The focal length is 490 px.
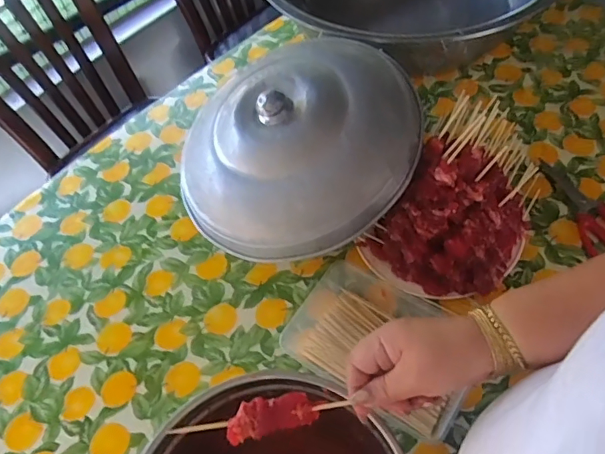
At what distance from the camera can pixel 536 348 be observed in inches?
14.47

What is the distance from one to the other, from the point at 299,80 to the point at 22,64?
0.924 metres

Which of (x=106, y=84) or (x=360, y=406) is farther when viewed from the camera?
(x=106, y=84)

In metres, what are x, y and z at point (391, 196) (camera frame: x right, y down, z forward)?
(0.117, -0.040, 0.636)

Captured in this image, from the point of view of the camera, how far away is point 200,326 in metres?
0.720

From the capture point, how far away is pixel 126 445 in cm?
64.6

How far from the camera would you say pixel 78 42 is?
1321mm

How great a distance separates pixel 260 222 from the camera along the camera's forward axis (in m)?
0.649

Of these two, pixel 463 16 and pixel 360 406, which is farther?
pixel 463 16

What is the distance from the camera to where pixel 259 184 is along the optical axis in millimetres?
646

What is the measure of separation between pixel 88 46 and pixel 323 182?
3.317 ft

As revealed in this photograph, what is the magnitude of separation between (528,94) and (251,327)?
656 mm

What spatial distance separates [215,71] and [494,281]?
0.691m

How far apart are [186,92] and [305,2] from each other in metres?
0.343

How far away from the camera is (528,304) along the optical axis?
385 mm

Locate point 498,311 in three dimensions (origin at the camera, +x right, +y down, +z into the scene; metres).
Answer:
(0.160, 0.069, 0.391)

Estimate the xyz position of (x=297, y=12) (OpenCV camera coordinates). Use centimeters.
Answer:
(-0.9, -37.2, 85.6)

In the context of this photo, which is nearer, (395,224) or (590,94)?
(395,224)

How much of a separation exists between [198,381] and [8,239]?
1.430 feet

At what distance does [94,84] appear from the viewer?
138.9cm

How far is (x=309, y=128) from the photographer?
64.4 cm

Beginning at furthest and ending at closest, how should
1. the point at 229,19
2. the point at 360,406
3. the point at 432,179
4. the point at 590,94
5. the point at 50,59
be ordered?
the point at 229,19 → the point at 50,59 → the point at 590,94 → the point at 432,179 → the point at 360,406

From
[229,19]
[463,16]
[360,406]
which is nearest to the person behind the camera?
[360,406]
